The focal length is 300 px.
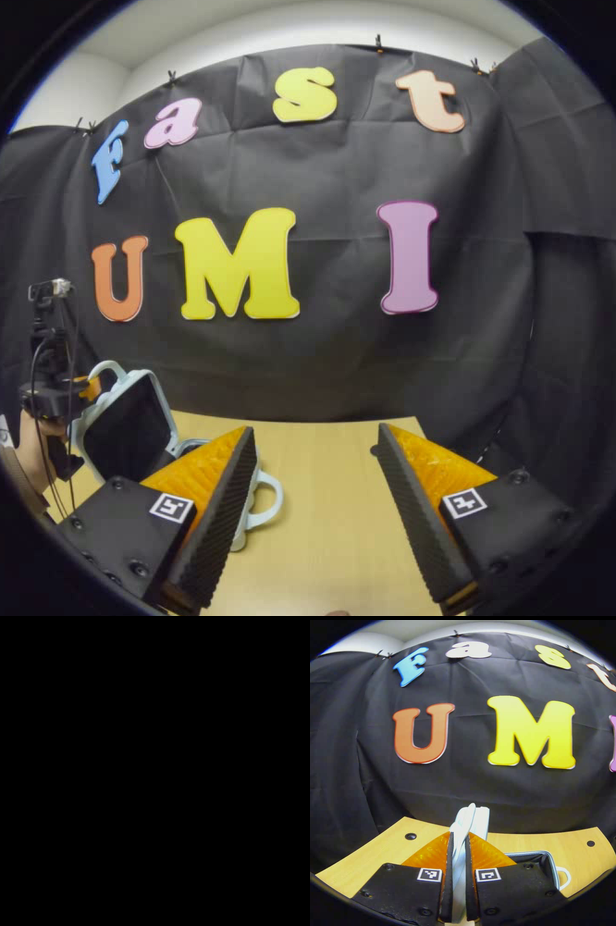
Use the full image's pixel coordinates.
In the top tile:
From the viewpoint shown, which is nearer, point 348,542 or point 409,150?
point 348,542

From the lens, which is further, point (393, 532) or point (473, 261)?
point (473, 261)

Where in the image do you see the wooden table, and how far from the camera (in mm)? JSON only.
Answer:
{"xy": [323, 544], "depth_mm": 411}

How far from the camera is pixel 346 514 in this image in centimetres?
49.7

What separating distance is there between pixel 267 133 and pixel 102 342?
95.4cm

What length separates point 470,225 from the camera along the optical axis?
724 mm

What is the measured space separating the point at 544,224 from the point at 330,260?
26.74 inches

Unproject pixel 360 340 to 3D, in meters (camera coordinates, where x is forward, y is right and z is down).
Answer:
(0.780, 0.137, 0.092)

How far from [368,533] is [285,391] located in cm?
51.3

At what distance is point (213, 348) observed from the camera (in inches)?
33.05

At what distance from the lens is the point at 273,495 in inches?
21.87

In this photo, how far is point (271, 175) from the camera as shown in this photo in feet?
2.384

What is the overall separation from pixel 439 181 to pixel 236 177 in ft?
1.747

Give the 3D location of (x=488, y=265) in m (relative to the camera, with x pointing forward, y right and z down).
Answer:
(0.739, 0.499, -0.147)

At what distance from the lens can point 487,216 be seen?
0.715 metres

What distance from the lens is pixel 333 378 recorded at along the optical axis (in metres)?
0.818

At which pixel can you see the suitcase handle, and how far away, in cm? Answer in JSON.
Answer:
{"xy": [269, 507], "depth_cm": 52.0}

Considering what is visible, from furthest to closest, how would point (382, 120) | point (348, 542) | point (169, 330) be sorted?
point (169, 330)
point (382, 120)
point (348, 542)

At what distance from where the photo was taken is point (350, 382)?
0.818 meters
